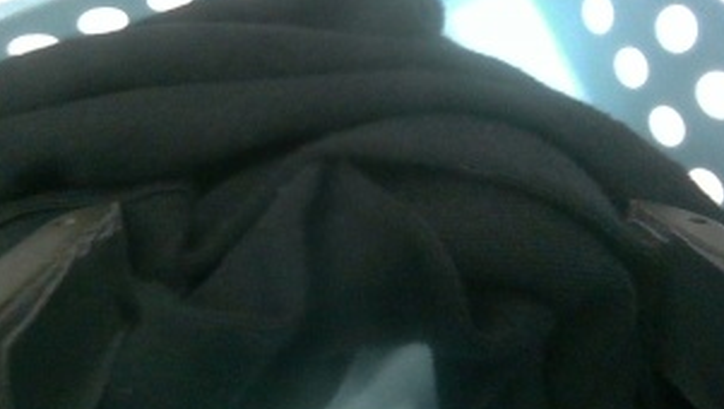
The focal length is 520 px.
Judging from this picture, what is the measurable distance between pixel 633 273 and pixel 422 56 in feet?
0.163

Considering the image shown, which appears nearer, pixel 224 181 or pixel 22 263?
pixel 22 263

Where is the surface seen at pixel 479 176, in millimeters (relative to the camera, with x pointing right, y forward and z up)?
(19, 87, 5)

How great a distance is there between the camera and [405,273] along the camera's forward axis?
8.4 centimetres

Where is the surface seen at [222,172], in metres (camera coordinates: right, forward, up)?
(-0.025, 0.091, 0.006)

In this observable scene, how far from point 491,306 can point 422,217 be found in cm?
1.9

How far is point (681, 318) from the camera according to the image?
0.268ft

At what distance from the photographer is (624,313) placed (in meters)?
0.086

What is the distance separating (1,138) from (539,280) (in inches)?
3.69

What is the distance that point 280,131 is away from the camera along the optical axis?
88 millimetres

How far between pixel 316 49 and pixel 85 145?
0.143 feet

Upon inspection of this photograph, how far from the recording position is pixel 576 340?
88 millimetres

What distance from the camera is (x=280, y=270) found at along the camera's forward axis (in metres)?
0.083

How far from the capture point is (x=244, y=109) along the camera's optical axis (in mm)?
89

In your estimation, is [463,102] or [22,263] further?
[463,102]

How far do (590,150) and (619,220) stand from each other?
1.4cm

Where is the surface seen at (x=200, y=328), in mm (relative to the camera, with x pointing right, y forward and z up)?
(-26, 82, -20)

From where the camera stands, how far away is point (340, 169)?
0.087 metres

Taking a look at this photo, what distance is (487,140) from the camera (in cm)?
8.9
